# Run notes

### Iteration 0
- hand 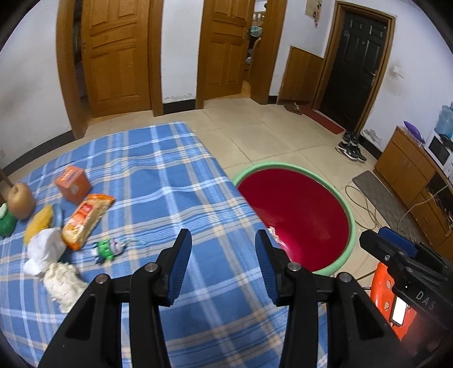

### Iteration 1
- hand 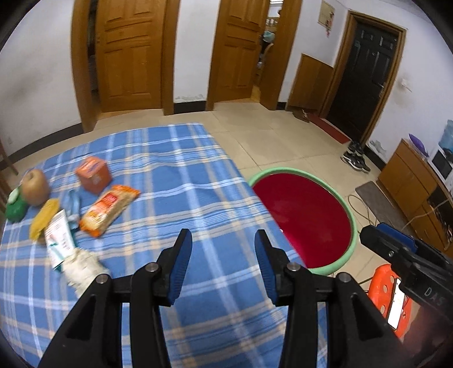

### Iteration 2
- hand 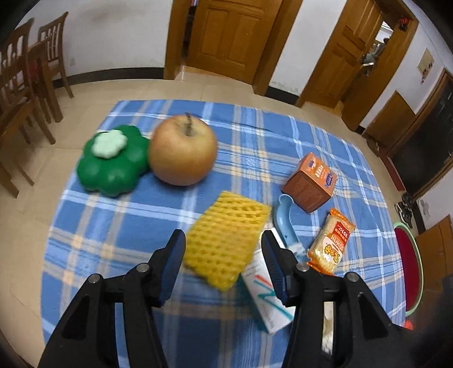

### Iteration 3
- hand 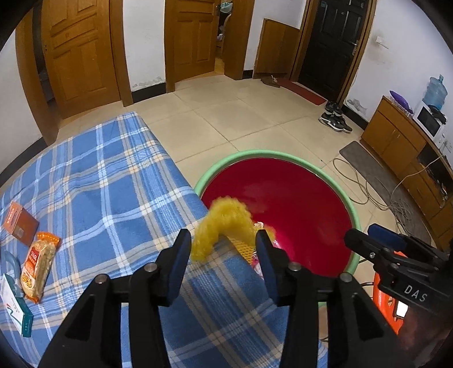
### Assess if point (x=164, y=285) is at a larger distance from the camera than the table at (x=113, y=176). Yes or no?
no

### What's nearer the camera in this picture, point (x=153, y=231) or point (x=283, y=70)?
point (x=153, y=231)

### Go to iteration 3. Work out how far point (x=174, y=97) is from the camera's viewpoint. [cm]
148 cm

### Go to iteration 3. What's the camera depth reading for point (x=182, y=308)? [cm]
12 cm

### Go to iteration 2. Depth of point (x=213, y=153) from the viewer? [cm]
16 cm

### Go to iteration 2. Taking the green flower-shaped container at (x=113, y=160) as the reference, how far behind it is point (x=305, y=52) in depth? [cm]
98 cm

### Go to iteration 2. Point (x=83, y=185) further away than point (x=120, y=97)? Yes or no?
no

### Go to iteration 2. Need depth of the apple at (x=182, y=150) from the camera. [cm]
14 cm

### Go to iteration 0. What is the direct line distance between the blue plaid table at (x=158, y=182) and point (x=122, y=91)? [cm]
188 cm

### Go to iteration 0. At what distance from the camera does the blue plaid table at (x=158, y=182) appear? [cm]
26 cm

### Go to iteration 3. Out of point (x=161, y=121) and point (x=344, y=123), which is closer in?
point (x=161, y=121)

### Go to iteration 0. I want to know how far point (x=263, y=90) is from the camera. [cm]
204 cm

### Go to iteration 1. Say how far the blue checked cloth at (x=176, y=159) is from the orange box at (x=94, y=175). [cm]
16 cm

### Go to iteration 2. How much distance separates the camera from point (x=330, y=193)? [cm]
17 cm

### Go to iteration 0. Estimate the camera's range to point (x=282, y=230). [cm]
48 cm

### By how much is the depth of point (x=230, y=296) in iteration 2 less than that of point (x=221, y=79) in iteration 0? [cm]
185 cm

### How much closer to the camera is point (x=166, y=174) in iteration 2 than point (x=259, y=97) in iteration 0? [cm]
200 cm

